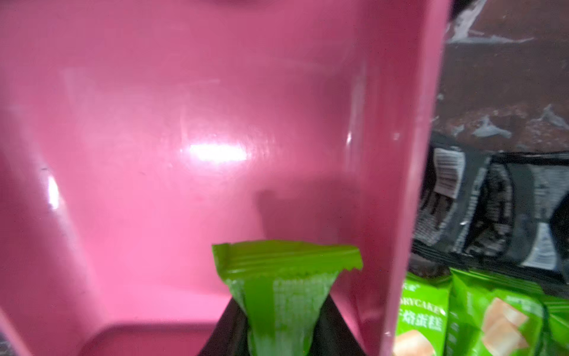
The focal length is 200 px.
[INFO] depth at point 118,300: 124 mm.
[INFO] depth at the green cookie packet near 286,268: 63 mm.
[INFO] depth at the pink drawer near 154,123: 91 mm.
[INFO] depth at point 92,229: 108 mm.
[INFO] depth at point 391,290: 75 mm.
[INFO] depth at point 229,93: 86 mm.
